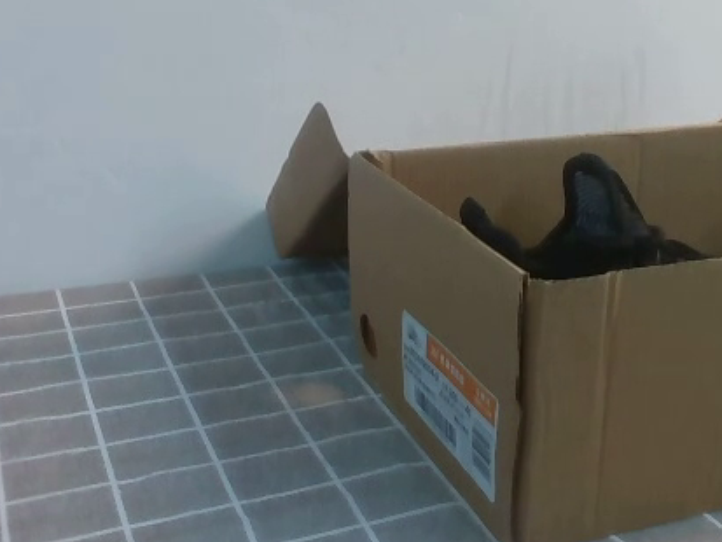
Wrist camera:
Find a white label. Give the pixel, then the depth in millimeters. x=451, y=403, 468 millimeters
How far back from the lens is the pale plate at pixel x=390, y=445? I'd need a view that shows the pale plate, and this one doesn't.
